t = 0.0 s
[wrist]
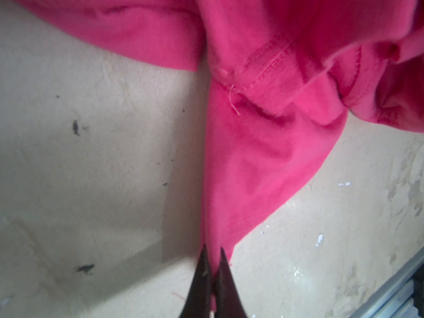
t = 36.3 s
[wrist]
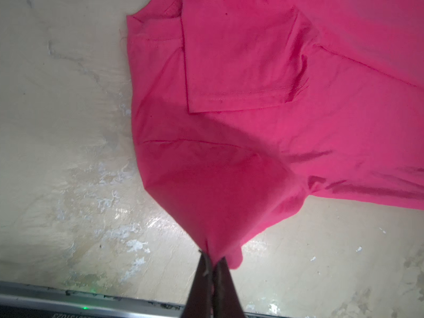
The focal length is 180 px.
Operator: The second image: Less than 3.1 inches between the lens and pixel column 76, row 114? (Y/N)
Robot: N
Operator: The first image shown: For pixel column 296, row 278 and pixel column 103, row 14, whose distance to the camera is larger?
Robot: Pixel column 296, row 278 is further.
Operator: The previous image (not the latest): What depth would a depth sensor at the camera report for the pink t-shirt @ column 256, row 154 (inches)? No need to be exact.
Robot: Roughly 4 inches.
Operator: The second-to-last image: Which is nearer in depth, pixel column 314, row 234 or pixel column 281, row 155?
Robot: The closer one is pixel column 281, row 155.
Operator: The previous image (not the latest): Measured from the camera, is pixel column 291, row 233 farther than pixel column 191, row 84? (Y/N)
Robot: Y
